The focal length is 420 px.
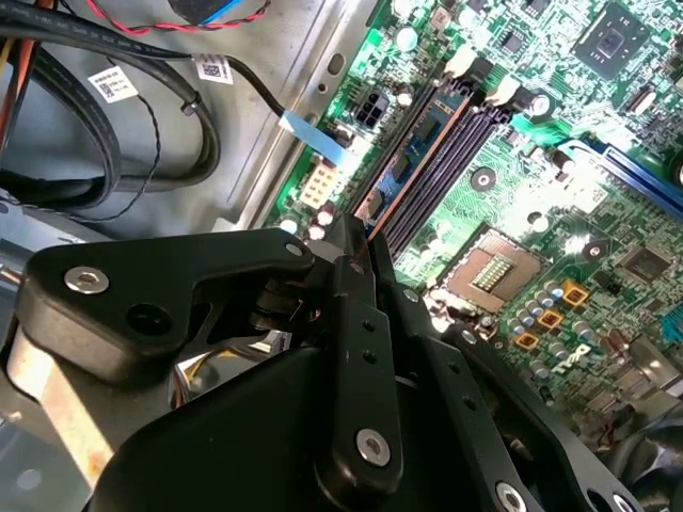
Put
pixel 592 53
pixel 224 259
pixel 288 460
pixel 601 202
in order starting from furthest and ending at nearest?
pixel 601 202, pixel 592 53, pixel 224 259, pixel 288 460

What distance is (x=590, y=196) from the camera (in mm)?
203

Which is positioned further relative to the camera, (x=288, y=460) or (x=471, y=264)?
(x=471, y=264)

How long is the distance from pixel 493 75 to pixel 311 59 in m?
0.078

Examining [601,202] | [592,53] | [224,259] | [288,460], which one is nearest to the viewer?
[288,460]

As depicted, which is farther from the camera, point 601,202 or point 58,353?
point 601,202

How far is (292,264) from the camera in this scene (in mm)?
109

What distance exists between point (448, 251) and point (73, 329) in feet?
0.607

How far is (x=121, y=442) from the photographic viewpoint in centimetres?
5.9

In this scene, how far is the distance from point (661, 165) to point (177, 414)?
0.229 m

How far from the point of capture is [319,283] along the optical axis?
0.380ft

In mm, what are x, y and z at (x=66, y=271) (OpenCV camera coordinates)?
(-44, 3, 67)

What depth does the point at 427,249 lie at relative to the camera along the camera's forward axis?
0.219 metres

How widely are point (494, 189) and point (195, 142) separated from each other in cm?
14.7

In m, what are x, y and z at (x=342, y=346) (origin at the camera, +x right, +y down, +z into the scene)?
(0.000, 0.017, 0.081)

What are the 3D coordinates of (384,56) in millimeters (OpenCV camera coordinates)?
(18, -82, 174)

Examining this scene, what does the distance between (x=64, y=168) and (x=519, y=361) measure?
0.893ft

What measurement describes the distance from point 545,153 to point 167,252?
175 mm

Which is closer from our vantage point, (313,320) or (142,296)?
(142,296)

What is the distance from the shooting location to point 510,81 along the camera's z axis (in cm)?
16.3

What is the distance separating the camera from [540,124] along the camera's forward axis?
187 mm

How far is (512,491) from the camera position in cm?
6.5

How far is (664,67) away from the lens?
0.573 ft
